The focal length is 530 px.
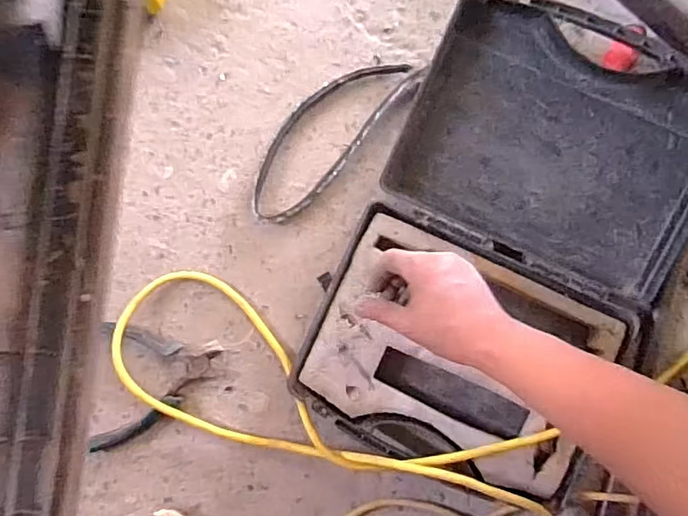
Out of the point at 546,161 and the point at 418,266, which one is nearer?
the point at 418,266

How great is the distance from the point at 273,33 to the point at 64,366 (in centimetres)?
50.9

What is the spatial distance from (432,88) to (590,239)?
0.745 feet

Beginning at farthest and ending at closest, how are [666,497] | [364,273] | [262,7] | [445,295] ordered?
[262,7]
[364,273]
[445,295]
[666,497]

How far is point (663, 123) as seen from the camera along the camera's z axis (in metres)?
0.526

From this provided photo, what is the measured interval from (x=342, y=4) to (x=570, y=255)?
36.9 cm

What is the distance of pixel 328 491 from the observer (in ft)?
1.823

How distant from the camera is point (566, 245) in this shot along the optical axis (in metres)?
0.553

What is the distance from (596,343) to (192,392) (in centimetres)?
41.5

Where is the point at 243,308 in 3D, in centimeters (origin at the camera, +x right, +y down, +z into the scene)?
(-10.6, 5.3, 56.2)

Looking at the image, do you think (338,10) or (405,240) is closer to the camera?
(405,240)

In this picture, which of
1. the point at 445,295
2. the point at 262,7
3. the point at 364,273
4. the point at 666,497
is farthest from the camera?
the point at 262,7

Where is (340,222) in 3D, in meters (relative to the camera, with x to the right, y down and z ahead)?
(-0.003, -0.038, 0.566)

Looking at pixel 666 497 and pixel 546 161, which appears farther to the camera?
pixel 546 161

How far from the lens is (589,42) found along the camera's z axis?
583mm

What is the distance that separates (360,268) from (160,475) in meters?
0.307

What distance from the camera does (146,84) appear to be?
582mm

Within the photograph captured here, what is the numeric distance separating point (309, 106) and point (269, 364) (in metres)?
0.280

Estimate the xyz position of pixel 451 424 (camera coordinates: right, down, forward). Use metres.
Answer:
(0.107, 0.164, 0.522)

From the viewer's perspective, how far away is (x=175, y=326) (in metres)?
0.563

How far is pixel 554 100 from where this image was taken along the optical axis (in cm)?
53.5

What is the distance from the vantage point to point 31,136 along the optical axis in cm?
14.9

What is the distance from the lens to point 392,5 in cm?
59.1
